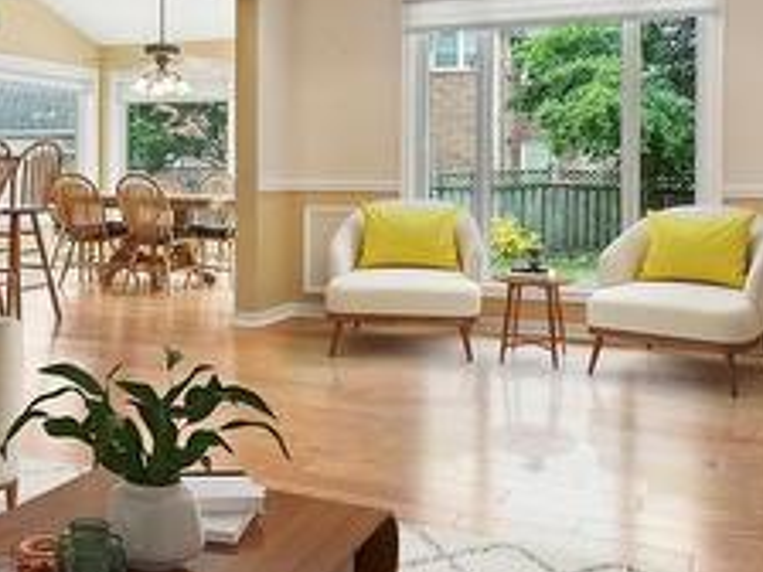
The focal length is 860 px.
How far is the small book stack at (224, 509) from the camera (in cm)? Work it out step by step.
Opposite edges: (186, 487), (265, 487)
True size ≈ 14.2 cm
Apparent size = 265 − 186 = 79 px
Distance = focal length × true size ÷ apparent size = 860 × 14.2 ÷ 79 = 154.6 cm
